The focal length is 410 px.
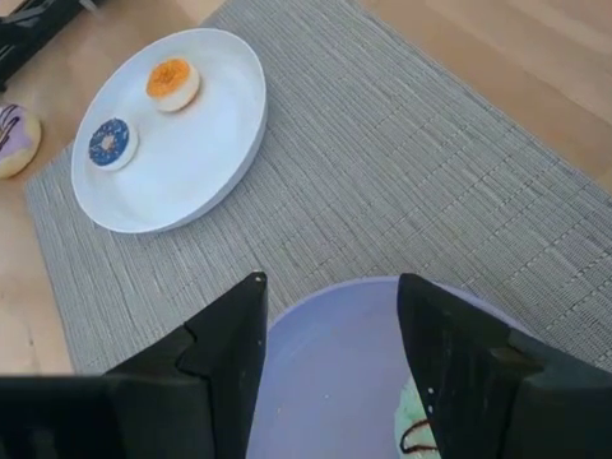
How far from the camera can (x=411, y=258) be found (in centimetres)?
26.2

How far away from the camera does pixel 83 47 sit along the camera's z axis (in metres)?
0.481

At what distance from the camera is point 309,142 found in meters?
0.320

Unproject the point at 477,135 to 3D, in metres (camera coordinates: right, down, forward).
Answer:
(0.113, -0.062, 0.275)

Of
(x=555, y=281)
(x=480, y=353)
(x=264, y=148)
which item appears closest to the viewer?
(x=480, y=353)

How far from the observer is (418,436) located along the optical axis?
191 millimetres

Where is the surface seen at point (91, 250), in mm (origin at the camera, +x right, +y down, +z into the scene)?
(-190, 19, 362)

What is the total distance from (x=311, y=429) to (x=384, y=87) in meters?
0.242

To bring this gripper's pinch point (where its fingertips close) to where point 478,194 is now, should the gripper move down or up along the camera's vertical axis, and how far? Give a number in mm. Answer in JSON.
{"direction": "up", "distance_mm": 41}

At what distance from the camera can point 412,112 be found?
0.297 m

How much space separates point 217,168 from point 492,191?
20.4 centimetres

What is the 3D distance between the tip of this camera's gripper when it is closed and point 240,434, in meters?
0.042

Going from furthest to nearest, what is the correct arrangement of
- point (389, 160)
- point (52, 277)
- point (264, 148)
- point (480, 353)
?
1. point (52, 277)
2. point (264, 148)
3. point (389, 160)
4. point (480, 353)

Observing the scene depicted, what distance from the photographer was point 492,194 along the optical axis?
258mm

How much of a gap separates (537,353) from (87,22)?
23.45 inches

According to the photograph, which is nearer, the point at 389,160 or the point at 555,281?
the point at 555,281

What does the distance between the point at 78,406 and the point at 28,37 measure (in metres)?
0.619

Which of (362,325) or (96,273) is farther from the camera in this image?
(96,273)

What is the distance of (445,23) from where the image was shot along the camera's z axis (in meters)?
0.315

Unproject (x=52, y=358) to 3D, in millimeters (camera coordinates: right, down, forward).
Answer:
(-208, 106, 334)

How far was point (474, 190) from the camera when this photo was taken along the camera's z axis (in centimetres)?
26.3

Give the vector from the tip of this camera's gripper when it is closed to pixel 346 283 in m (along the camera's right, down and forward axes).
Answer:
(0.015, 0.013, 0.137)

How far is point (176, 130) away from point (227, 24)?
12.3cm

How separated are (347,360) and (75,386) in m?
0.226

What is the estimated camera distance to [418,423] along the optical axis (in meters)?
0.193

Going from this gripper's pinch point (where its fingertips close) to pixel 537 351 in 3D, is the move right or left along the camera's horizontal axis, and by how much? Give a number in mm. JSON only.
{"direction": "right", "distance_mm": 28}
